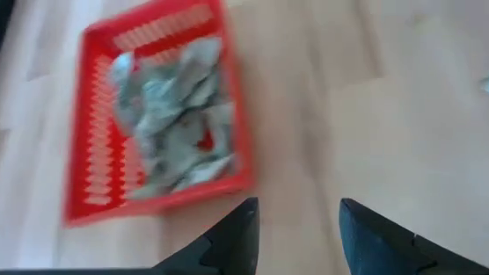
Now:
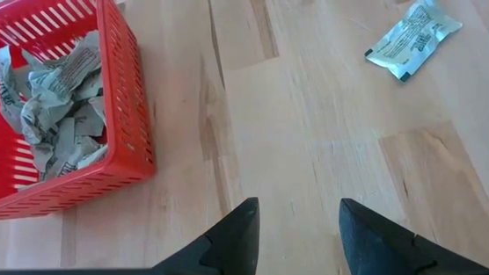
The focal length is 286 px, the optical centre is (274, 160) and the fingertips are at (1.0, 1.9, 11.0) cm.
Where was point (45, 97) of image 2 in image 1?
[159, 105]
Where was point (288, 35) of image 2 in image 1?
[394, 55]
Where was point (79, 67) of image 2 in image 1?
[189, 77]
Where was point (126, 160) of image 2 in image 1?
[238, 175]
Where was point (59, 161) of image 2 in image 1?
[169, 167]
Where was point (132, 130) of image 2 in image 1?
[240, 145]
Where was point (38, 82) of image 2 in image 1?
[153, 91]
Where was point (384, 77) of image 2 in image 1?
out of view
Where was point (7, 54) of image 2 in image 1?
[128, 60]
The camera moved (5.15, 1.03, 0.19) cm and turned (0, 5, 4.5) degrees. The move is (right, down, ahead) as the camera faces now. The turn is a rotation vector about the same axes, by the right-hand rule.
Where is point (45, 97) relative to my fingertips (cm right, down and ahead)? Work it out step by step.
Same point in image 1: (159, 105)
Lens distortion: small
With the camera's turn undone = (159, 105) rotated by (0, -5, -4.5) degrees = (125, 113)
Shift in x = 125 - 45 = 80 px
Pixels from centre = 125 - 274 = -149 px
Depth = (focal length × move right - pixels from centre × move ahead) / shift = (286 × 5.15 - (-149) × 0.19) / 80 = (1472.9 - (-28.31)) / 80 = 1501.21 / 80 = 18.8 cm
Right of the camera ≈ -15.3 cm
Down from the camera ≈ -4.3 cm
Offset = (right, down, depth) - fingertips = (-15.3, -4.3, 18.8) - (1.0, 1.9, 11.0) = (-16.3, -6.2, 7.8) cm
Would closing now pinch that exact spot? no
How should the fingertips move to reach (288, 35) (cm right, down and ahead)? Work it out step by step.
Same point in image 1: (394, 55)
Lens distortion: small
With the camera's turn undone = (394, 55) rotated by (0, -5, -4.5) degrees = (357, 50)
Shift in x = 357 - 288 = 69 px
Pixels from centre = 357 - 274 = 83 px
Depth = (focal length × move right - pixels from centre × move ahead) / shift = (286 × 5.15 - 83 × 0.19) / 69 = (1472.9 - 15.77) / 69 = 1457.13 / 69 = 21.1 cm
Right of the camera = (x - centre x) × depth / focal length = (288 - 274) × 21.1 / 286 = 1.0 cm
Down from the camera = (y - centre y) × depth / focal length = (35 - 160) × 21.1 / 286 = -9.2 cm
Offset = (right, down, depth) - fingertips = (1.0, -9.2, 21.1) - (1.0, 1.9, 11.0) = (0.0, -11.1, 10.1) cm
Would closing now pinch that exact spot? no
